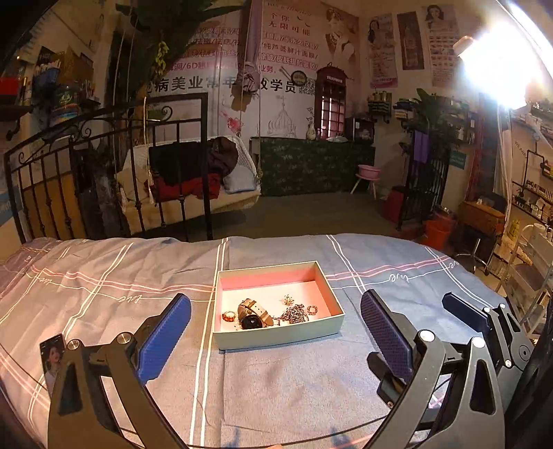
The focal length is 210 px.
the shallow box located at (277, 337) → the point at (218, 91) length (centimeters): 279.0
shallower of the shallow box located at (277, 337) and the point at (121, 91): shallow box located at (277, 337)
the brooch located at (288, 299) ↔ the bedspread located at (277, 387) distance (centimeters): 17.9
the tan strap located at (264, 316)-the bedspread located at (277, 387) closer to camera: bedspread
distance to the point at (160, 144) minus distance to the point at (428, 301) (centimeters): 111.4
